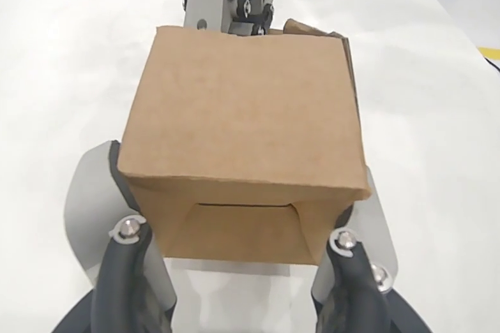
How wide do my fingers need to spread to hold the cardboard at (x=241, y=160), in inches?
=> 3.1in
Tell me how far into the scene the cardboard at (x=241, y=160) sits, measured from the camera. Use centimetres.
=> 9.6cm
